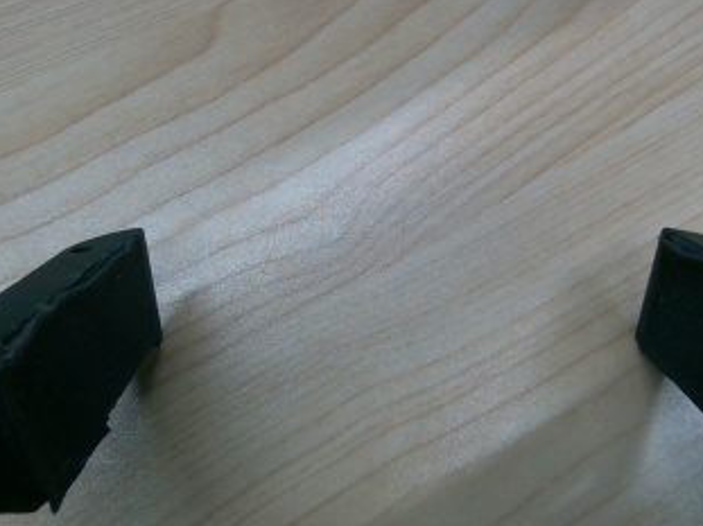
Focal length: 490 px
camera-to-spot at pixel (x=369, y=479) distance ... 8.6 centimetres
camera-to-spot at pixel (x=245, y=226) distance ... 10.3 centimetres
camera-to-spot at pixel (x=172, y=459) distance ... 8.7 centimetres
camera-to-spot at pixel (x=365, y=57) distance ... 11.9 centimetres
camera-to-spot at pixel (x=32, y=260) distance ... 10.0 centimetres
camera-to-spot at pixel (x=186, y=64) distance ... 11.8 centimetres
Euclidean distance the spot at pixel (x=186, y=64) to the spot at pixel (x=627, y=362) ... 11.8 centimetres
